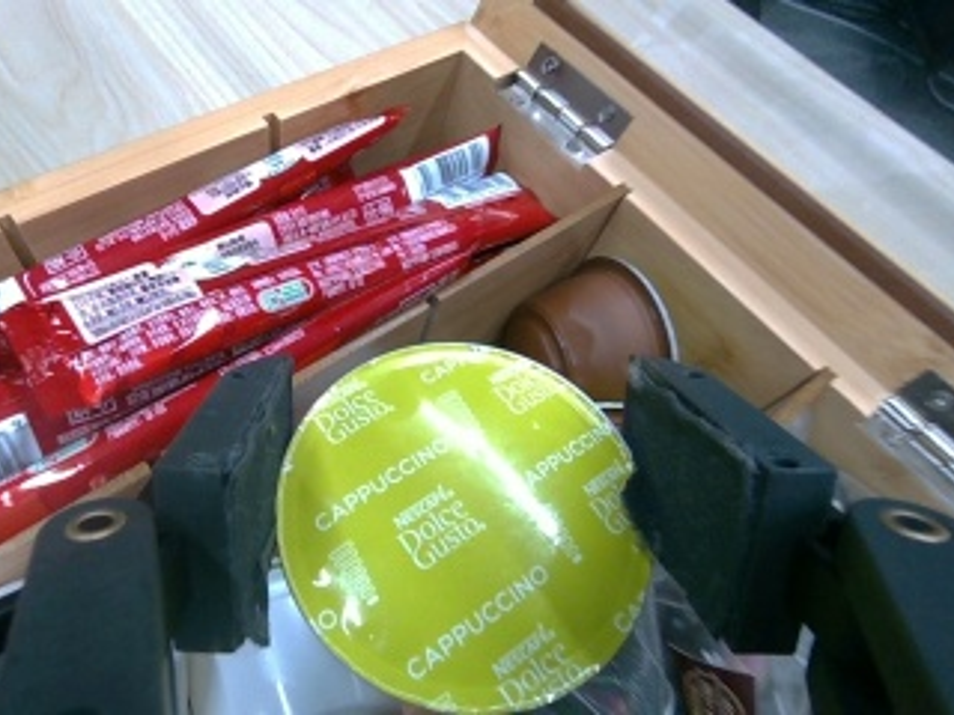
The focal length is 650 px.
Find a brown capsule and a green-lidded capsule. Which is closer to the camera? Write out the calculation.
Brown capsule: at (591, 326), depth ≈ 17.6 cm
Green-lidded capsule: at (463, 525), depth ≈ 7.7 cm
Comparison: 7.7 < 17.6
Closer: green-lidded capsule
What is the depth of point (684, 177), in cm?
17.8
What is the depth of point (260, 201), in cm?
16.1
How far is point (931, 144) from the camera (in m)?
1.408
